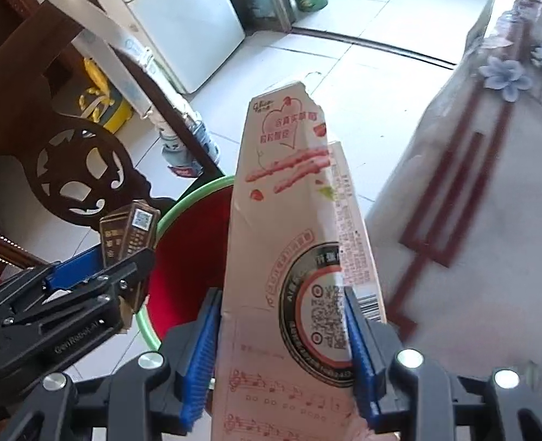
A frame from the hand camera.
Q1. closer one? the spot at pixel (533, 46) / the spot at pixel (372, 404)
A1. The spot at pixel (372, 404).

Q2. Find the real distance, not the image one, between the spot at pixel (310, 289) and the spot at pixel (52, 1). [m] A rough figure will do.
A2. 0.51 m.

Q3. hey which is further back, the spot at pixel (361, 329) or the spot at pixel (52, 1)
A3. The spot at pixel (52, 1).

Q4. Nearer to camera: the spot at pixel (441, 256), or the spot at pixel (310, 289)?
A4. The spot at pixel (310, 289).

